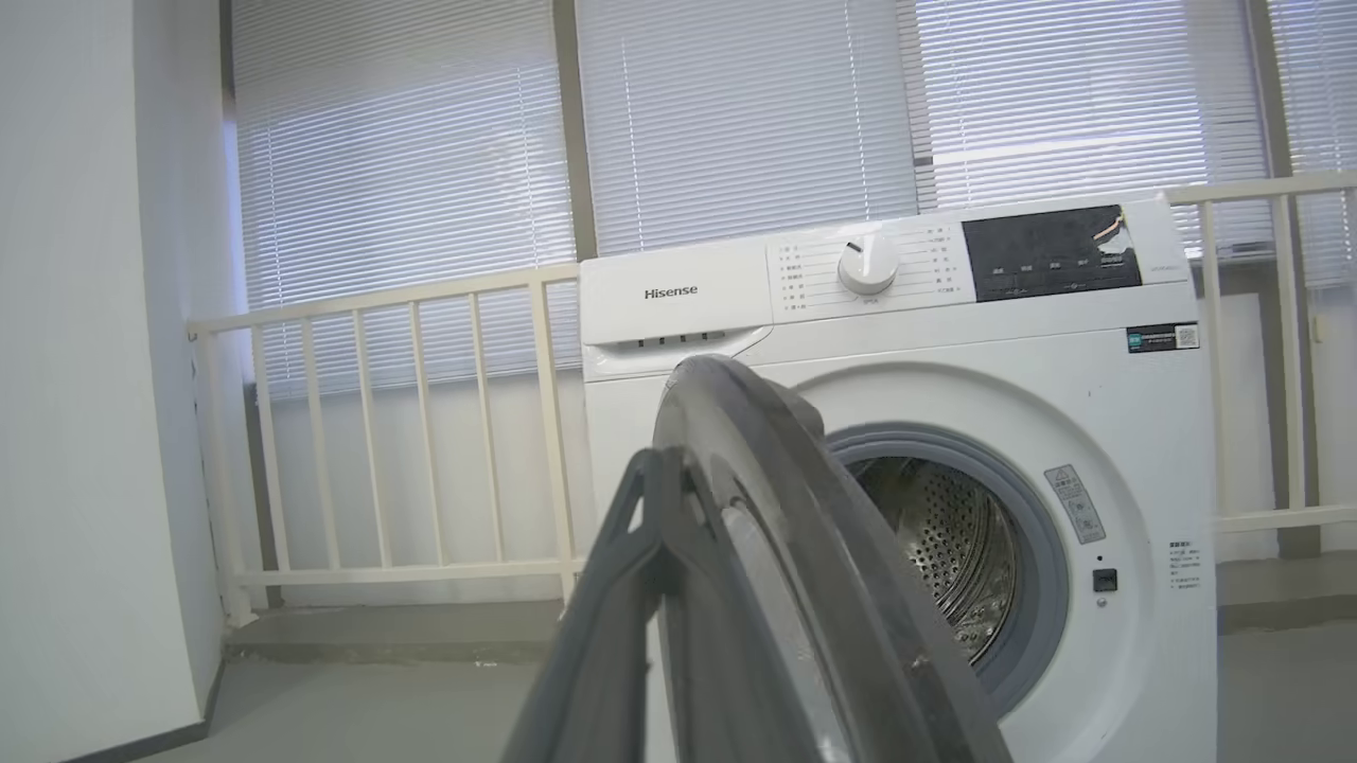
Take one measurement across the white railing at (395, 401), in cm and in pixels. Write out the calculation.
Physical size ≈ 70.1 cm
Endpoints: (382, 291), (417, 580)
Size in pixels = √((417 - 382)² + (580 - 291)²) = 291 px
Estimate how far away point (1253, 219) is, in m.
0.949
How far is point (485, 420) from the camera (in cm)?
123.6
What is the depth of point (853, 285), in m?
0.488
